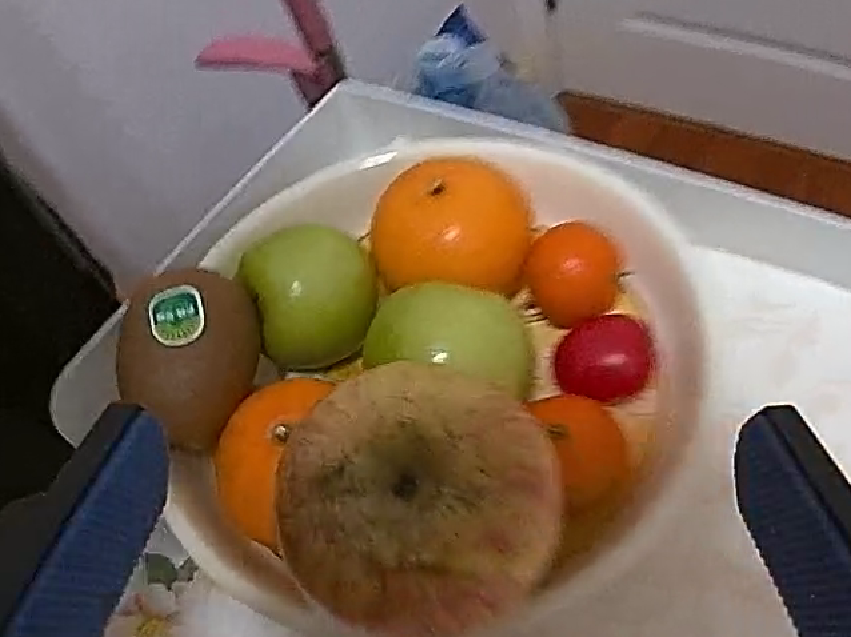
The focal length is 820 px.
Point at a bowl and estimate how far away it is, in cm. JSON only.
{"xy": [676, 343], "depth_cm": 26.5}
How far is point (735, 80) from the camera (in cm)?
130.7
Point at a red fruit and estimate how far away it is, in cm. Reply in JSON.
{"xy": [604, 357], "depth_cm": 25.8}
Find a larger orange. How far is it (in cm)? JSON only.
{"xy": [450, 224], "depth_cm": 28.3}
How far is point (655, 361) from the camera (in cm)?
26.3
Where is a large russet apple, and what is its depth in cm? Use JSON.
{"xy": [418, 523], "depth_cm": 17.1}
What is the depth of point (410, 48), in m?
1.196
